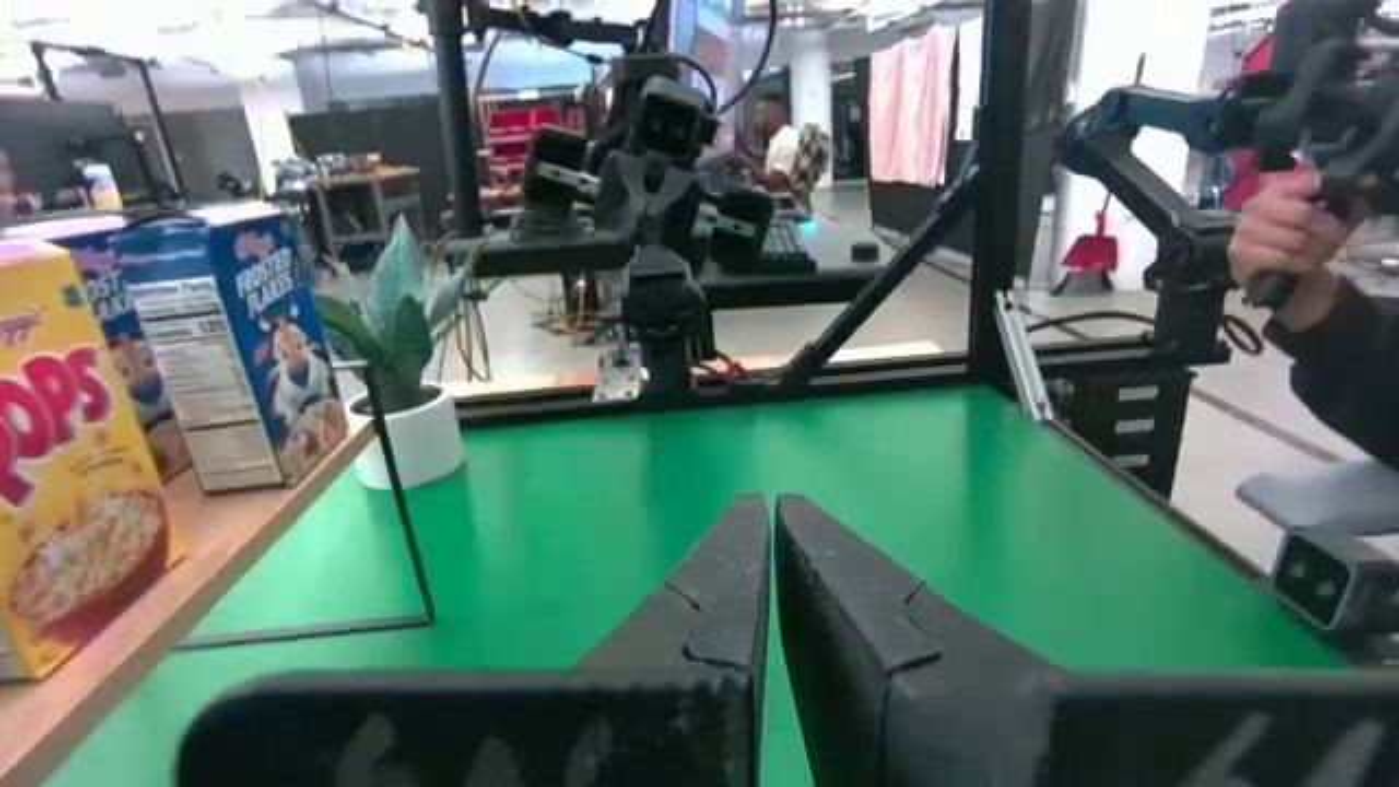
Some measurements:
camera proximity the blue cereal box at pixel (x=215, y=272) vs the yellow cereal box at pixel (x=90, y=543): yellow cereal box
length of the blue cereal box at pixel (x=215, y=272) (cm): 12.3
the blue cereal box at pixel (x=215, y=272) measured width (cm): 7.4
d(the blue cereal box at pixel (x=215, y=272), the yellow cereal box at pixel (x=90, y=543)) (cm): 11.7
